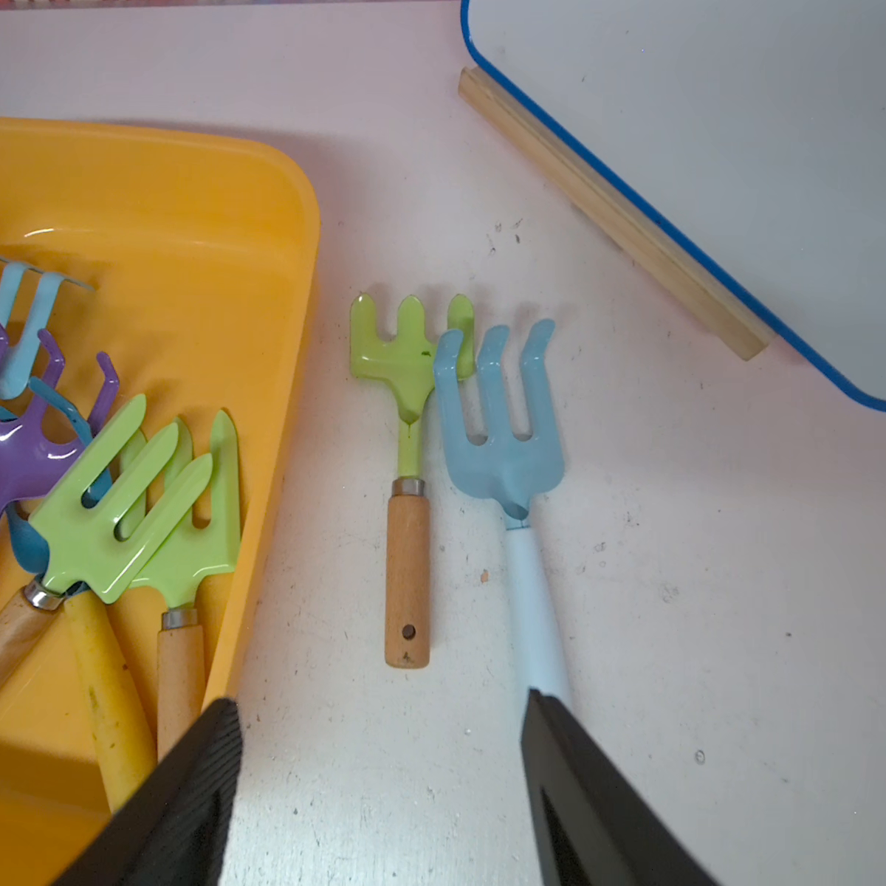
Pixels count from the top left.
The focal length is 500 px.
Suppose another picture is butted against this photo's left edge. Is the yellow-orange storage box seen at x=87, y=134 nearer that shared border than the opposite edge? yes
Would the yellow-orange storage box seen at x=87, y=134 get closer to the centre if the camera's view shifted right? no
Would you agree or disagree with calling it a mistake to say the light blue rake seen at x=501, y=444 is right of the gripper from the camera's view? disagree
